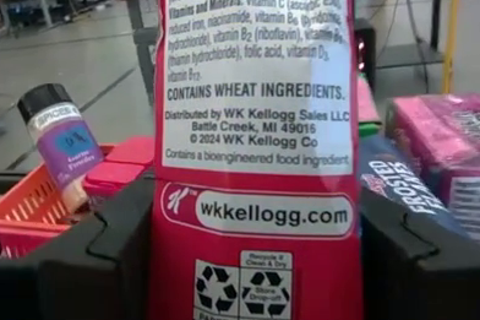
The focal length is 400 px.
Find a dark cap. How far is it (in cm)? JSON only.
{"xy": [49, 95], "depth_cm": 34.4}
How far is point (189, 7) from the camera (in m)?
0.075
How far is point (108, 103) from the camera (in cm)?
303.6
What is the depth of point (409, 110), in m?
0.193
